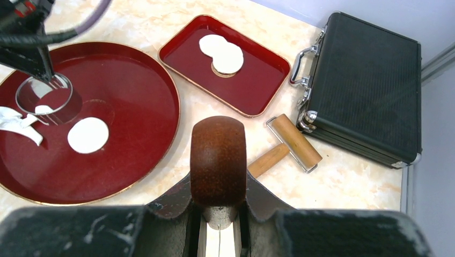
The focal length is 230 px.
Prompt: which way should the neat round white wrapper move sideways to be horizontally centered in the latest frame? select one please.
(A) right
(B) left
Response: A

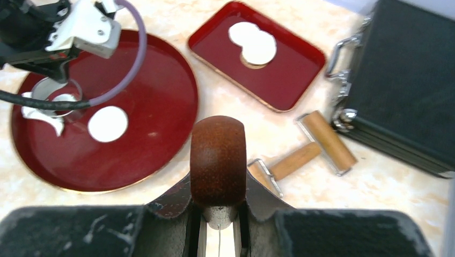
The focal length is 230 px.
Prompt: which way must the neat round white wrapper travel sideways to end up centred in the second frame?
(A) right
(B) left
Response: A

